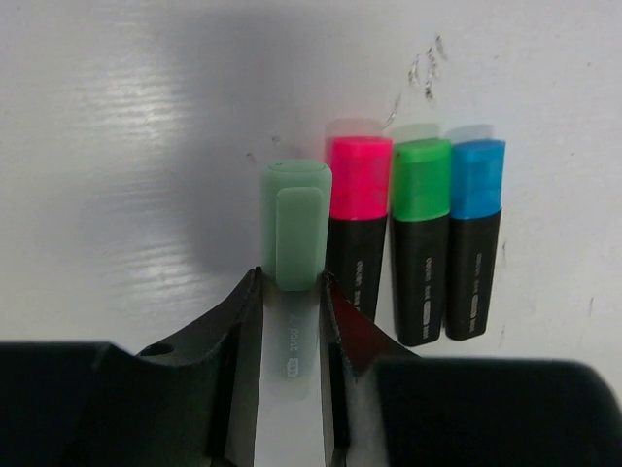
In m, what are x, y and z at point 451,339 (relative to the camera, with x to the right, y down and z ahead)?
(0.078, 0.057, 0.209)

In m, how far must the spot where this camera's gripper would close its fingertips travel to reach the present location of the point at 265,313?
0.018

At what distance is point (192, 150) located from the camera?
0.151 m

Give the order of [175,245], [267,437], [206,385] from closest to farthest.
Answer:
[206,385]
[175,245]
[267,437]

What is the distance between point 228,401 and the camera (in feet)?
0.254

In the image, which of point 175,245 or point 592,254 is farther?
point 592,254

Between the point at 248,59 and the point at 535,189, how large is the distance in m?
0.157

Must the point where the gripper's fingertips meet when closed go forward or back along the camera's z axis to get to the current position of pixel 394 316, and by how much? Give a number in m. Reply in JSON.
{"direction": "forward", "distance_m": 0.052}

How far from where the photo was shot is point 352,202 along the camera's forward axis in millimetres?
159

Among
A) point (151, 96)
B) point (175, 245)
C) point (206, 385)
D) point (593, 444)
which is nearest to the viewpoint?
point (593, 444)

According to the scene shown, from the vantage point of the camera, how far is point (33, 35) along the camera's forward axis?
0.414 feet

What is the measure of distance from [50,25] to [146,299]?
10.8 centimetres

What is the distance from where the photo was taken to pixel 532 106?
0.591ft

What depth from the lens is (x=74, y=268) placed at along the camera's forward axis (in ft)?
0.509

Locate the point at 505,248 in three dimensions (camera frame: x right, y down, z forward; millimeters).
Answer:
(107, 7, 206)

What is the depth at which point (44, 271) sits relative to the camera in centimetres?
15.3

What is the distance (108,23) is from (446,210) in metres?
0.151

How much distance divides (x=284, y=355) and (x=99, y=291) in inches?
3.30

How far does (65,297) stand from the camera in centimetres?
15.8

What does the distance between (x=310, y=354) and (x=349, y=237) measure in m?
0.055

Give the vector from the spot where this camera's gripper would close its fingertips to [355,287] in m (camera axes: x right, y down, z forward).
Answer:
(0.027, 0.006, 0.026)

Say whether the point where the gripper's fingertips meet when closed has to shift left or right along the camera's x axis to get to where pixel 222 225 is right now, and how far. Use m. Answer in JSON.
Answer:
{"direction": "left", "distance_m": 0.032}

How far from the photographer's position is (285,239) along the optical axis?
0.130m

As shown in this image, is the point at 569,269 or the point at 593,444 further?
the point at 569,269

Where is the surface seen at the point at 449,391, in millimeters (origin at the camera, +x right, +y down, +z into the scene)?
(12, 13, 33)

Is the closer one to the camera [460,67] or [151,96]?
[151,96]

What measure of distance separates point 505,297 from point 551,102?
0.106m
